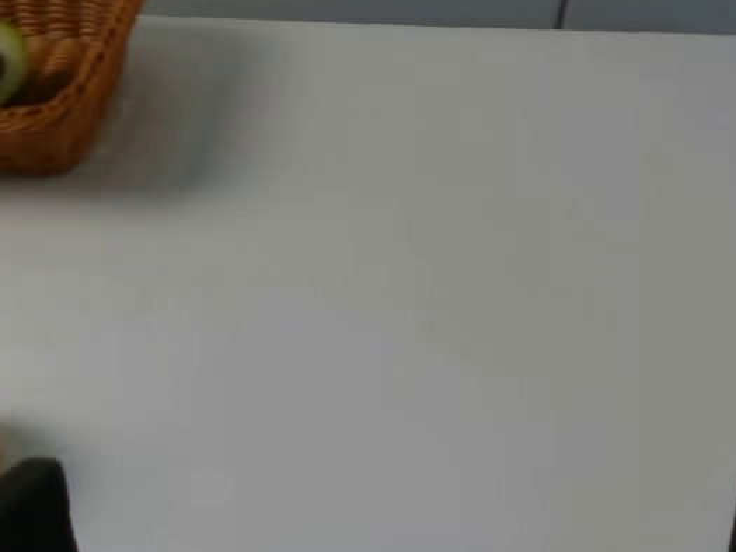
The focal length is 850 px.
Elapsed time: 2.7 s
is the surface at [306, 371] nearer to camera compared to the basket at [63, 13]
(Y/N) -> Y.
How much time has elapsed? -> 2.7 seconds
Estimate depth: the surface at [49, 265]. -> Approximately 49cm.
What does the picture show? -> A mostly empty pale tabletop with part of a brown wicker basket holding something green in the top left corner, and dark gripper parts at the lower edges.
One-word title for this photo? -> Tabletop
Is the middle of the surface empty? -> Yes, it's empty.
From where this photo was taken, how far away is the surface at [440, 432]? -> Approximately 43cm.
